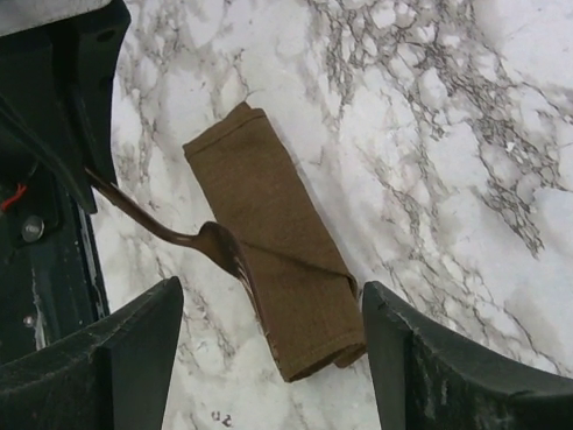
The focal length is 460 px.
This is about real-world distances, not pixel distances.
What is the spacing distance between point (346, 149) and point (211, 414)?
0.864 ft

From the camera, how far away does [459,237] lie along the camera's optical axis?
36.4 cm

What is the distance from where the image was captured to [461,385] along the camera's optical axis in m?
0.065

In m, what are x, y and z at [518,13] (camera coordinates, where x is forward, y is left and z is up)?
(0.396, -0.200, 0.174)

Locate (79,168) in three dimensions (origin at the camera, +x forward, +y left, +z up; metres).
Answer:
(0.217, 0.098, 0.022)

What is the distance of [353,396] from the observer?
35.9 cm

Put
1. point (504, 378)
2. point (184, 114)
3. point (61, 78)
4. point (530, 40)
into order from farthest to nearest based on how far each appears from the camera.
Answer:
point (184, 114), point (530, 40), point (61, 78), point (504, 378)

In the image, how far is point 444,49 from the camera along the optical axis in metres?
0.409

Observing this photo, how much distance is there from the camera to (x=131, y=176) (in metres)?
0.488

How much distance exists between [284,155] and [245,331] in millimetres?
161

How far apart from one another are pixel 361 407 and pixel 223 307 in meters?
0.149

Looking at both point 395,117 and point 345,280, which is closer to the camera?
point 345,280

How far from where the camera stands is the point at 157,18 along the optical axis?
1.750ft

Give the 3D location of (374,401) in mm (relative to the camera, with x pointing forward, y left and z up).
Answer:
(354, -69, -147)

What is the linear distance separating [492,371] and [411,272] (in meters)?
0.305

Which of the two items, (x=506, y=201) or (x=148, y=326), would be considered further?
(x=506, y=201)

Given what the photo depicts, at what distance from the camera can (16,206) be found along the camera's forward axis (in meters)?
0.521

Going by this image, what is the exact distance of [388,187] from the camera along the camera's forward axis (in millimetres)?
394

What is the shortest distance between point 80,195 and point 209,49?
31.6 cm

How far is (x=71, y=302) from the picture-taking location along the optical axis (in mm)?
470

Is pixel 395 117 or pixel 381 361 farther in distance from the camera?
pixel 395 117

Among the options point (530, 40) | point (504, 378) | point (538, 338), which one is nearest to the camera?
point (504, 378)

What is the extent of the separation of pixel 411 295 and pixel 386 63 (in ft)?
0.697
